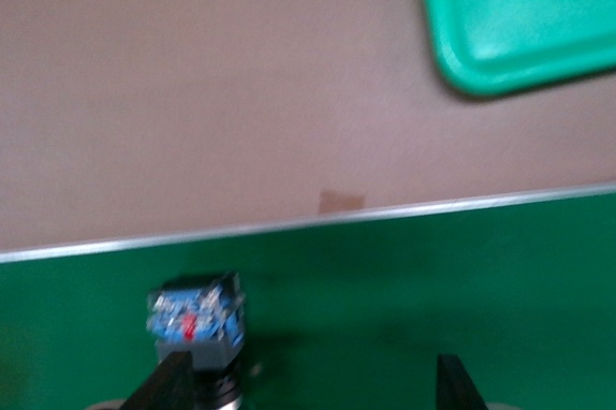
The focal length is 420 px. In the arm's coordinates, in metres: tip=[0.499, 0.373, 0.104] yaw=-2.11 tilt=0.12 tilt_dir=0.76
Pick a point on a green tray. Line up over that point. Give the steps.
Green tray: pixel (518, 22)
Where the gripper would land: (333, 326)
Error right in the image ~ 0.105 m
Error up in the image ~ 0.167 m
Image right, in the arm's axes = (cos(yaw), sin(yaw)) = (cos(-2.11), sin(-2.11)) = (-0.513, -0.858)
Image up, in the arm's axes = (-sin(yaw), cos(yaw)) = (0.858, -0.513)
Move = error right * image right + error up * image up = 0.105 * (-0.513, -0.858) + 0.167 * (0.858, -0.513) = (0.089, -0.176) m
Goal = tip + move = (0.499, 0.373) + (0.089, -0.176) = (0.588, 0.197) m
Distance to move = sqrt(0.089**2 + (-0.176)**2) = 0.197 m
Lined up before the move (within 0.02 m)? 0.197 >= 0.02, so no
